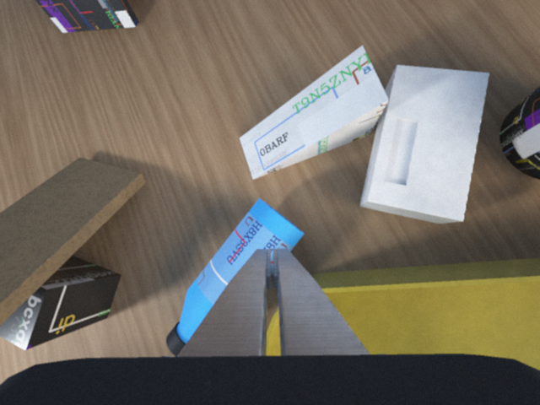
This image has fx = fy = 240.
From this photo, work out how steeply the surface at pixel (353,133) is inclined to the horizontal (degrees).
About 90 degrees.
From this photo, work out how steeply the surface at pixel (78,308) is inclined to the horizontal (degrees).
About 90 degrees.
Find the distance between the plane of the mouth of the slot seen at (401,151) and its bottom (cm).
About 0.3 cm.
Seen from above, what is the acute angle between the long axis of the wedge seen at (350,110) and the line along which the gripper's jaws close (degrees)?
About 18 degrees.
